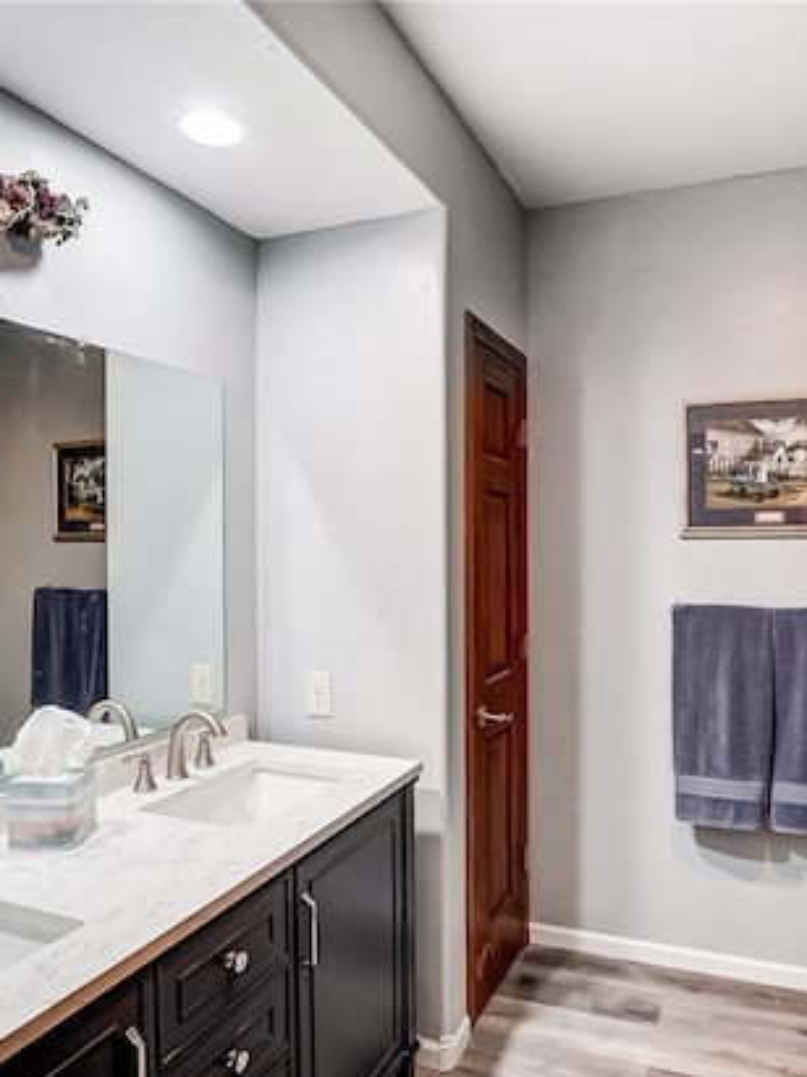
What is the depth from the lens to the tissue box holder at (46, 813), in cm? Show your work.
Opposite edges: (6, 808), (96, 808)
True span parallel to the image plane ~ 16.9 cm
Apparent span = 96 - 6 = 90 px
Focal length ~ 750 px
Distance from the camera = focal length * true span / apparent span = 750 * 16.9 / 90 = 140.8 cm
